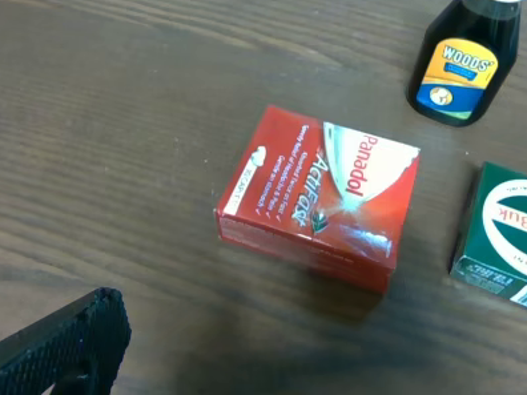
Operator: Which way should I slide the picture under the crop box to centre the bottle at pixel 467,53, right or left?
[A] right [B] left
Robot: [B] left
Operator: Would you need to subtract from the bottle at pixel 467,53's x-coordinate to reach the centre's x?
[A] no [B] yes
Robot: [B] yes
